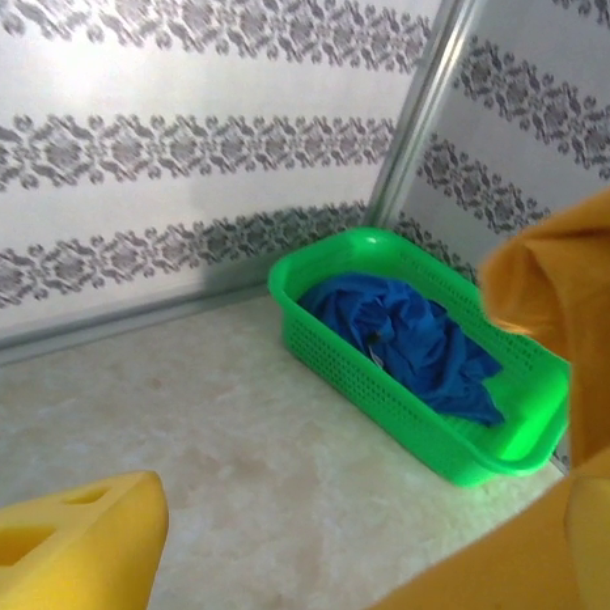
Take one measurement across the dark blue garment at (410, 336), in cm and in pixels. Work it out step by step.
Actual span ≈ 27.0 cm
Opposite edges: (335, 277), (492, 401)
Span in the image = √((492 - 335)² + (401 - 277)²) = 200 px
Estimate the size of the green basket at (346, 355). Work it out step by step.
Actual span ≈ 37.8 cm
Opposite edges: (300, 250), (549, 458)
Span in the image = √((549 - 300)² + (458 - 250)²) = 324 px
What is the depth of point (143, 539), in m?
0.087
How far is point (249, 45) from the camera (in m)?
0.520
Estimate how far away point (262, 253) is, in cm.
73.7
